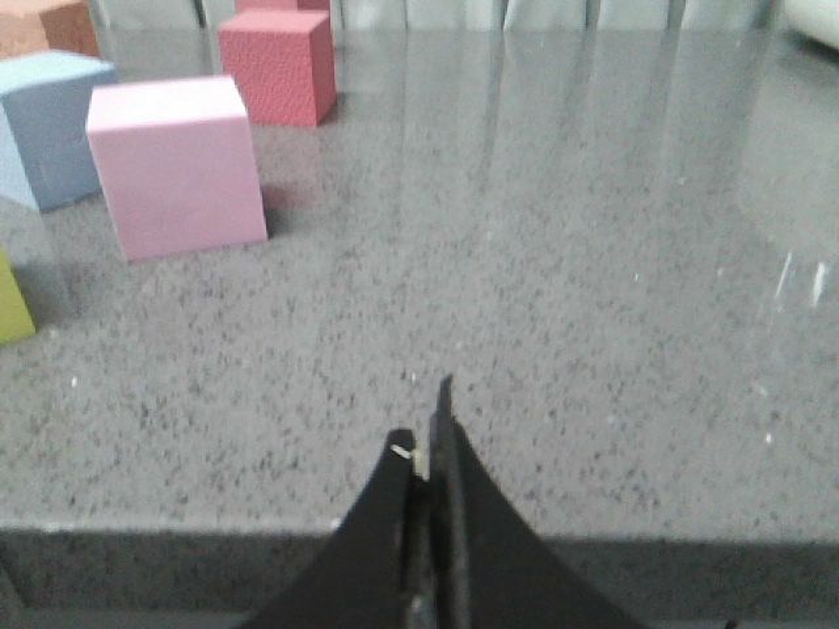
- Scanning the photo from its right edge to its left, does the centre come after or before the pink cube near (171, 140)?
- before
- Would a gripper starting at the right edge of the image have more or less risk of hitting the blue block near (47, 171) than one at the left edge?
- less
